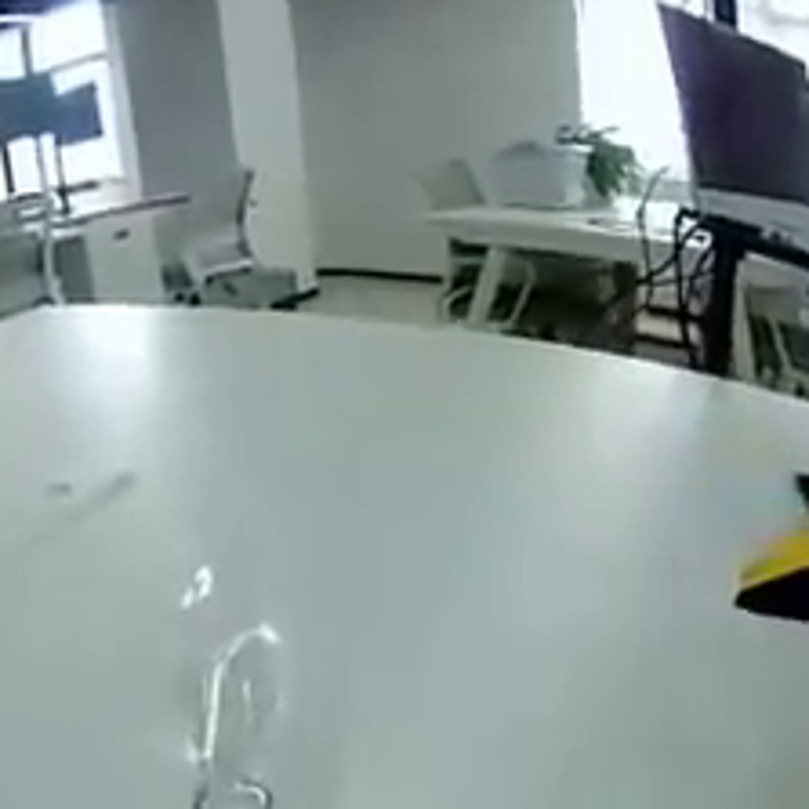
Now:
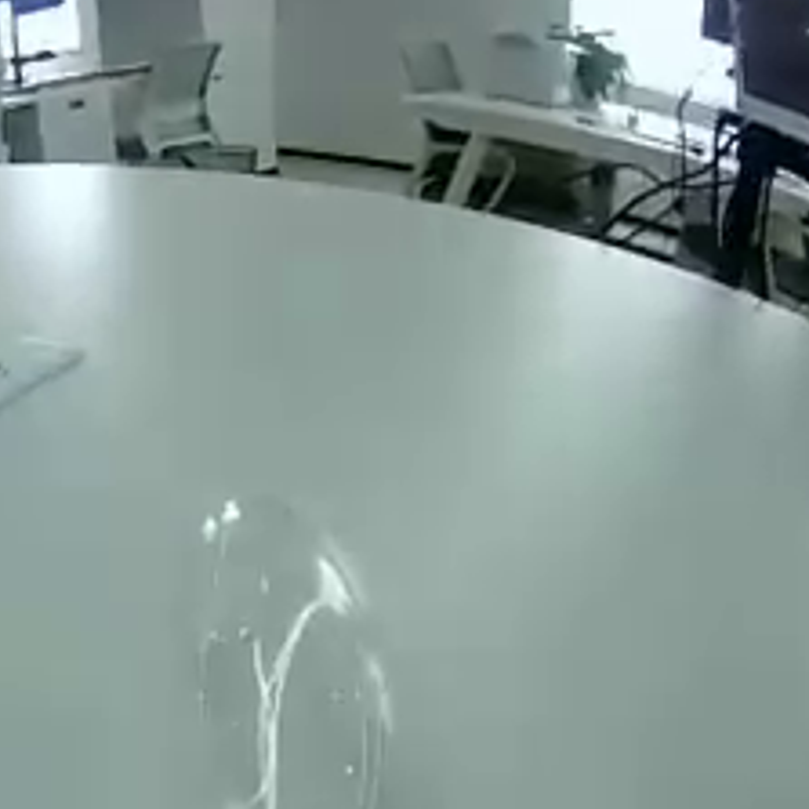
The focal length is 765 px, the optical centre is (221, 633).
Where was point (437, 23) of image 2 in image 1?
[453, 136]
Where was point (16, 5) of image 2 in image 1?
[58, 137]
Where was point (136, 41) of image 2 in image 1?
[174, 170]
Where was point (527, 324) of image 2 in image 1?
[501, 431]
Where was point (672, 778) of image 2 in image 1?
[572, 754]
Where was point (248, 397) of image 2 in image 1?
[265, 507]
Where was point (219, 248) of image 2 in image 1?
[247, 384]
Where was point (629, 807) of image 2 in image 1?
[534, 773]
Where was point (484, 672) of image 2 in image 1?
[428, 690]
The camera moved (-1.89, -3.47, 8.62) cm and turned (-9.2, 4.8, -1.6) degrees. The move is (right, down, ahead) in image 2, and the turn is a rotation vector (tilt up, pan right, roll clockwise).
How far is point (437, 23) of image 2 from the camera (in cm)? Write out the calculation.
In image 1: (453, 136)
Lens distortion: too large to triangulate
Depth ≈ 336.3 cm
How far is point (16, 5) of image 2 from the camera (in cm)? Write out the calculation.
In image 1: (58, 137)
Lens distortion: too large to triangulate
Depth ≈ 277.5 cm
